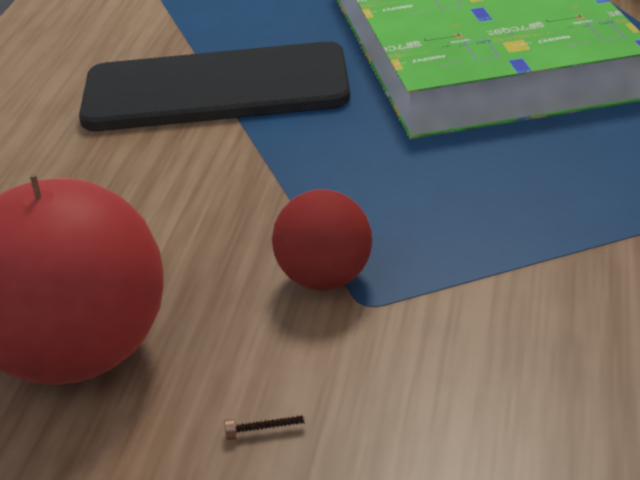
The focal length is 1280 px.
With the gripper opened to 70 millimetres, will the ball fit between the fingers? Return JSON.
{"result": true}
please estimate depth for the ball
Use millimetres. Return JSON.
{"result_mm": 523}
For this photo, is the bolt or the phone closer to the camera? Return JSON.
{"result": "bolt"}
